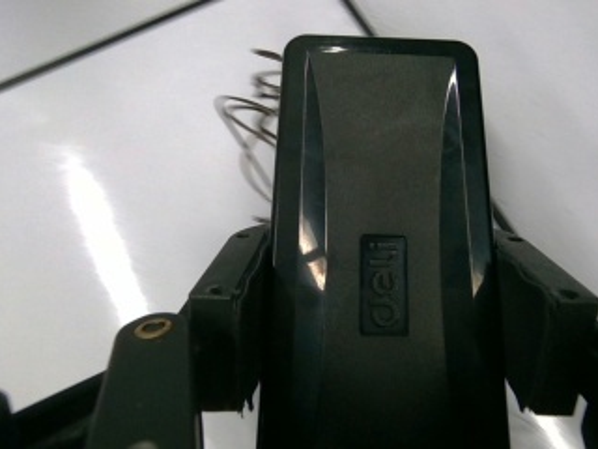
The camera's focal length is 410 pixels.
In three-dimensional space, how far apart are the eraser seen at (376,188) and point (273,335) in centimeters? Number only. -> 3
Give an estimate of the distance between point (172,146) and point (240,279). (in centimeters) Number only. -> 8
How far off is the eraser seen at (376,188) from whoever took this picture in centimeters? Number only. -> 8
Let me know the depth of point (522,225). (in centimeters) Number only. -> 12
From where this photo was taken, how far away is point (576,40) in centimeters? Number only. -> 14
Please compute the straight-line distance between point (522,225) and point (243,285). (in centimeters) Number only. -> 9
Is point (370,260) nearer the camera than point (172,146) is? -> yes
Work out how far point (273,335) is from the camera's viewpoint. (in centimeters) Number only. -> 7
